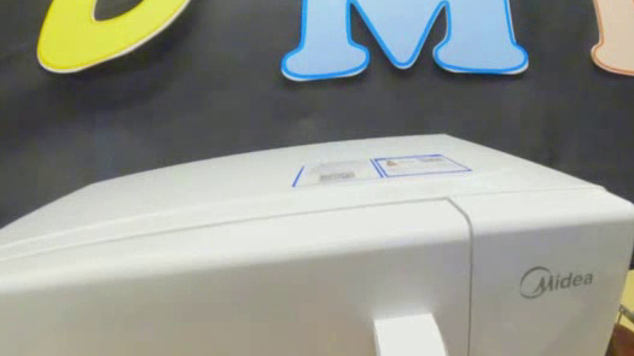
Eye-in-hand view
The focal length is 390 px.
Prompt: does the microwave seen at (231, 327) exceed 7cm in distance from the camera
Response: Yes.

Prompt: What distance is there between the microwave seen at (231, 327) and the point at (110, 143)? [cm] Digits only.
Response: 49.5

Prompt: distance from camera to the point at (571, 66)? [cm] Digits only.
Response: 50.8

Prompt: What's the depth to the point at (110, 143)? [cm] Digits only.
Response: 51.5

Prompt: Out of the point at (145, 219) and the point at (585, 302), which is closer in?
Response: point at (585, 302)

